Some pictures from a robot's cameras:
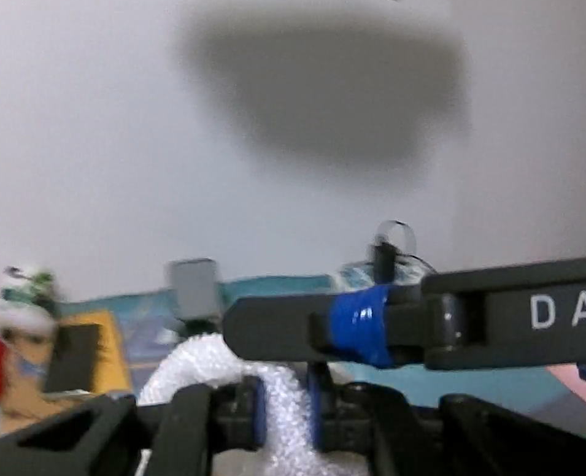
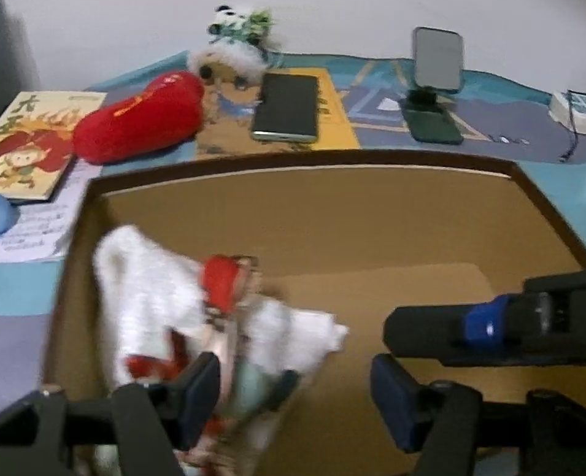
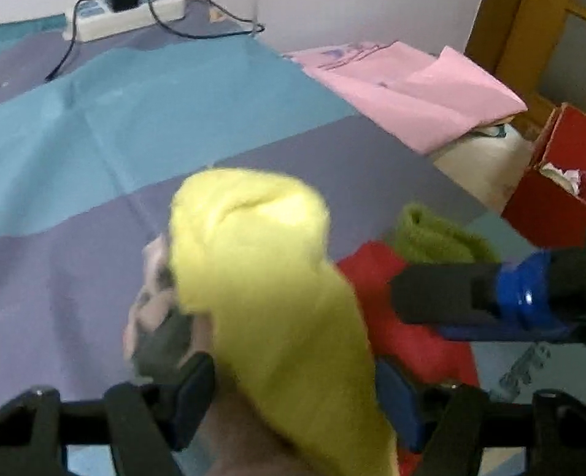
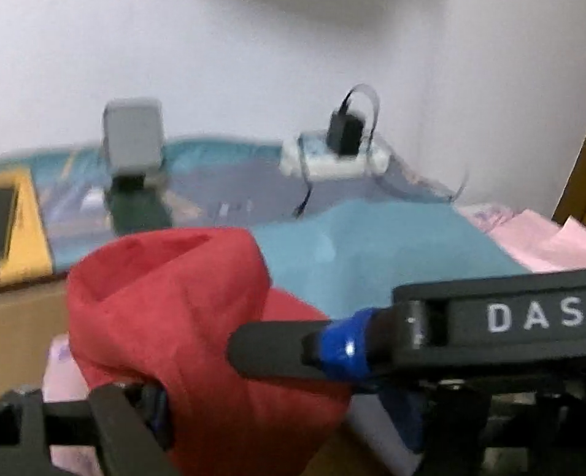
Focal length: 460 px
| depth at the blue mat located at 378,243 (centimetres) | 53 |
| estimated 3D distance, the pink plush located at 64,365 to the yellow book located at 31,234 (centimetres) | 25 |
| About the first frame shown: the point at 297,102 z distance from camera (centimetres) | 66 |
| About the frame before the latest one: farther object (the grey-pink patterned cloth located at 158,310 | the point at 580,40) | point at 580,40 |
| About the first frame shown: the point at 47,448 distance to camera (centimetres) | 7 |
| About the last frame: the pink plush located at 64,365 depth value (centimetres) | 23 |
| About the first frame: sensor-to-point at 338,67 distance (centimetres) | 66 |
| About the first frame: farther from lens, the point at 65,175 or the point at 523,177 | point at 523,177 |
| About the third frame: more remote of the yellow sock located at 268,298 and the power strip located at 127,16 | power strip |
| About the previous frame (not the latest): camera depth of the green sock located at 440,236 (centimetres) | 23 |
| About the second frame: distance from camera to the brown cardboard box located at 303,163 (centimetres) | 30 |
